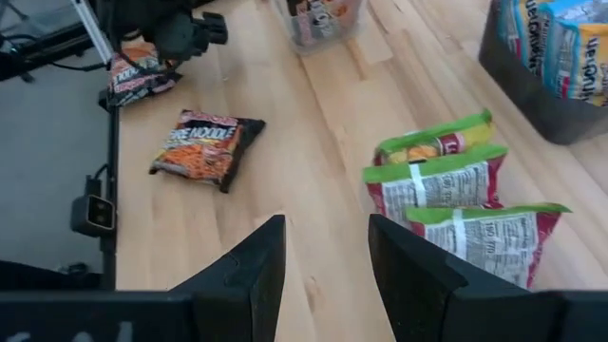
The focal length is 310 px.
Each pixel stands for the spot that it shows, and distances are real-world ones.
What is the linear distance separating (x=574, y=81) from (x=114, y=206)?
0.59m

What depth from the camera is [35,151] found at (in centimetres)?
147.0

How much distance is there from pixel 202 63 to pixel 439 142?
0.45 m

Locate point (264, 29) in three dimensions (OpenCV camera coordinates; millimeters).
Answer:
(-68, -263, 562)

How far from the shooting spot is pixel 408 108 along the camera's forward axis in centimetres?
43.1

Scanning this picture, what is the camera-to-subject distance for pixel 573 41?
30.6 centimetres

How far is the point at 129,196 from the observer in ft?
1.50

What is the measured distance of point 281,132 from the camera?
1.491 feet

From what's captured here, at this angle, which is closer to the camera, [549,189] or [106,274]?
[549,189]

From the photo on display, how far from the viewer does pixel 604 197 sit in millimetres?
335

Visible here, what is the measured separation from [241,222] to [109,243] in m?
0.19

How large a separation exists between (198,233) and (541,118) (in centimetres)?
45.1

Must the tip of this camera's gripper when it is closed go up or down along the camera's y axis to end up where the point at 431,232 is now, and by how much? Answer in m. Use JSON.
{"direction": "down", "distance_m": 0.030}

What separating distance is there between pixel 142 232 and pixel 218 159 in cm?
15.0

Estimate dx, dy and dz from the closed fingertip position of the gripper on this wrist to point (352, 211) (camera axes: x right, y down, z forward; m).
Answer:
(0.053, 0.028, 0.272)

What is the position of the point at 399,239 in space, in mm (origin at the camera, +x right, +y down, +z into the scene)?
(27, 18, 84)

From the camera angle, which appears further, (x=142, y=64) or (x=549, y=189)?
(x=142, y=64)

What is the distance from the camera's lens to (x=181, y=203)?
0.43m

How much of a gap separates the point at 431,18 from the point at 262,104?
1.012ft

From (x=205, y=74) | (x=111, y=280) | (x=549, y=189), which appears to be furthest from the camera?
(x=205, y=74)

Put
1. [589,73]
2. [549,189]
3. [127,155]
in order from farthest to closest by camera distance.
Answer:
[127,155] → [549,189] → [589,73]

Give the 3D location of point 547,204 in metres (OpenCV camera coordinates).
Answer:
(0.193, 0.024, 0.239)

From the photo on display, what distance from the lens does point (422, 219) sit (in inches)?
9.97

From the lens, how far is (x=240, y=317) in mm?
51

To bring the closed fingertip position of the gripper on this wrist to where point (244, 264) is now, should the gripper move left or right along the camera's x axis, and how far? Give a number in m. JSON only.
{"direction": "left", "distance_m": 0.023}

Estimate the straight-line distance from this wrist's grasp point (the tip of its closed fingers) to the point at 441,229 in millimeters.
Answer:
178

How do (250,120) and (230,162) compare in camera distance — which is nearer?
(230,162)
